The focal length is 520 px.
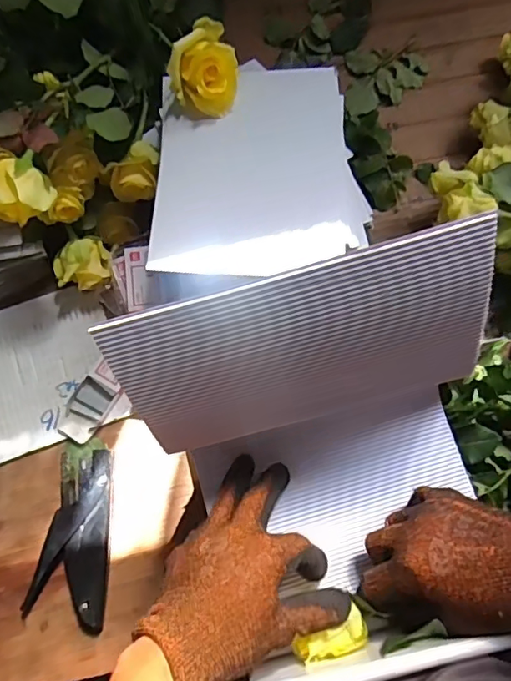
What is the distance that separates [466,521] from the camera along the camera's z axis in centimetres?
33.7

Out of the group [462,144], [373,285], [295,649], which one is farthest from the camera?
[462,144]

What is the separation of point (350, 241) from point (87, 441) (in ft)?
1.047

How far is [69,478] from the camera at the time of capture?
498 mm

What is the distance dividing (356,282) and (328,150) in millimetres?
208

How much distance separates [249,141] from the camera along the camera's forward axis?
1.517ft

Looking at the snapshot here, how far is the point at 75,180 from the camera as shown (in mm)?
496

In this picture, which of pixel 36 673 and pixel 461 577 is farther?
pixel 36 673

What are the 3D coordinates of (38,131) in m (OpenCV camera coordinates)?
(-0.184, -0.177, 0.441)

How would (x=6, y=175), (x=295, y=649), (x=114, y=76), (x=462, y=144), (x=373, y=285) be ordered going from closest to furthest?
(x=373, y=285), (x=295, y=649), (x=6, y=175), (x=114, y=76), (x=462, y=144)

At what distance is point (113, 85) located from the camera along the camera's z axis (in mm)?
509

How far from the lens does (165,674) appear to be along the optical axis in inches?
10.59

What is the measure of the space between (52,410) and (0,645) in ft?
0.713

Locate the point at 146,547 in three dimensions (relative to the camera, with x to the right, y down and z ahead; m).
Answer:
(-0.106, 0.201, 0.506)

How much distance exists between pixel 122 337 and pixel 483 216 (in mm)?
195

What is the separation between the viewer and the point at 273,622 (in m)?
0.310

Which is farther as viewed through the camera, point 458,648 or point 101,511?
point 101,511

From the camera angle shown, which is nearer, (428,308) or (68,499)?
(428,308)

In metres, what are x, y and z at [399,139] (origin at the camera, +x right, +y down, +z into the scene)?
(0.172, -0.240, 0.622)

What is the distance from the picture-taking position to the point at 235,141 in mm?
461

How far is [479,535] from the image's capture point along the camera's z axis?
0.326m

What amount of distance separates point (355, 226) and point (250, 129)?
127 mm

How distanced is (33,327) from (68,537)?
216 mm
